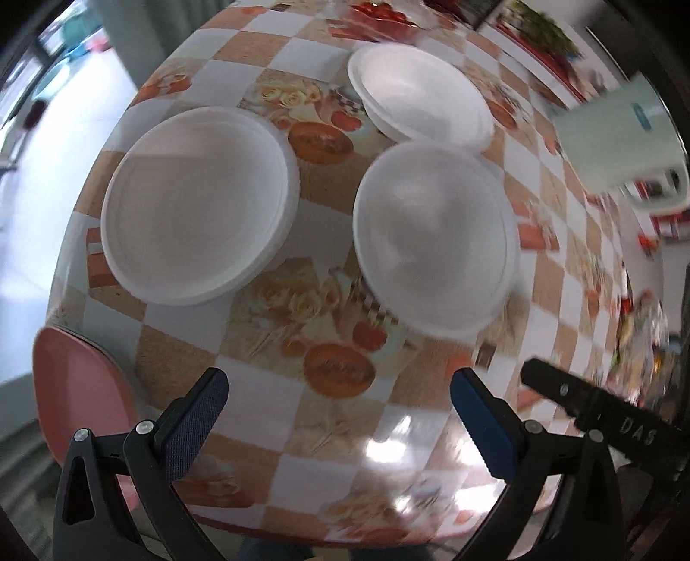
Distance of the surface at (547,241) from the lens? Approximately 0.253 m.
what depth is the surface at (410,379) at Approximately 0.208 m.
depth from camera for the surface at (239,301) Estimated at 0.184 m.
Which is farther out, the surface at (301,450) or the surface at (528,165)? The surface at (528,165), by depth.
